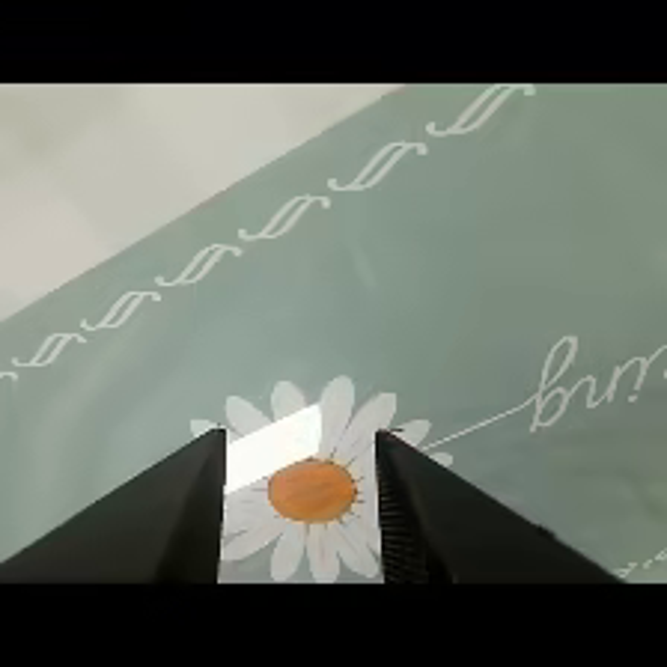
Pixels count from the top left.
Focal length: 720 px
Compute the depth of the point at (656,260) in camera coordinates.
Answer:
24.7 cm.
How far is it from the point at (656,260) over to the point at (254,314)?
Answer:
14.2 cm.
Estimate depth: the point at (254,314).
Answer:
26.3 cm.
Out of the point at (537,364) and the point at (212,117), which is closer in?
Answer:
The point at (212,117).
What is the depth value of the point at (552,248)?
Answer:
24.5 cm.
